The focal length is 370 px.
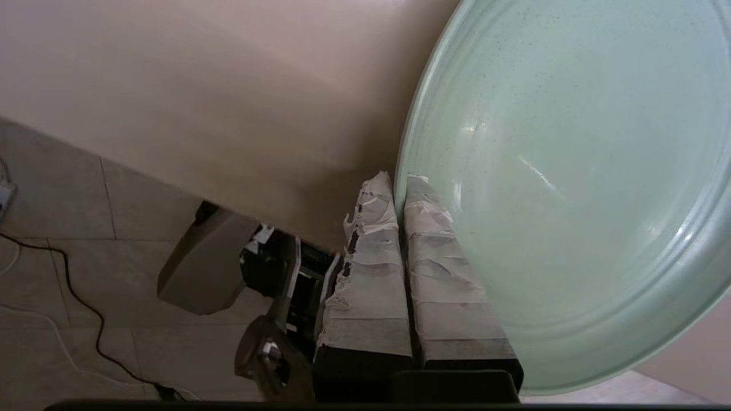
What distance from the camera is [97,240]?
1.083 metres

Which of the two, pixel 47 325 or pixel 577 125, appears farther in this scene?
pixel 47 325

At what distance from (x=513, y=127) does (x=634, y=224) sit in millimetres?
84

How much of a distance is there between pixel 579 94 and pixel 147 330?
145.2 centimetres

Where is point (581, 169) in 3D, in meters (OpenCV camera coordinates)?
(0.092, -0.017, 0.158)

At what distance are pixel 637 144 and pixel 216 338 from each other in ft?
4.580

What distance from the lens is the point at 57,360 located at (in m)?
1.267

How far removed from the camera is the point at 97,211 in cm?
104.3

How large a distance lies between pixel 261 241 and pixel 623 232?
84.6 centimetres

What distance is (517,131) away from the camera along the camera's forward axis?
14.4 cm

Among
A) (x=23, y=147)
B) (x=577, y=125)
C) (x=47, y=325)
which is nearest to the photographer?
(x=577, y=125)

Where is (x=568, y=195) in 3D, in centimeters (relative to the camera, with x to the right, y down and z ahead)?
(8.8, -0.7, 16.1)

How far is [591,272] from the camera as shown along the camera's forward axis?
17.5 cm

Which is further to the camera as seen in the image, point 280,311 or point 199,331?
point 199,331

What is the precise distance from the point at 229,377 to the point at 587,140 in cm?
153.7

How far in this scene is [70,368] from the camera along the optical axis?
1290 mm

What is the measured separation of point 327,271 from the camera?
2.992ft

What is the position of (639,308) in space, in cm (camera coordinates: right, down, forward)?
(13.1, 4.7, 17.5)

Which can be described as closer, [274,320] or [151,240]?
[274,320]

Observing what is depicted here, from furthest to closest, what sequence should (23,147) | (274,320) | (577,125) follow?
1. (23,147)
2. (274,320)
3. (577,125)

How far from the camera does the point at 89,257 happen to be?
1104mm

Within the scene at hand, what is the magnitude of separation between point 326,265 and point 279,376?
378mm

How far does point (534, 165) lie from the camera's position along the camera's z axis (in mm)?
152
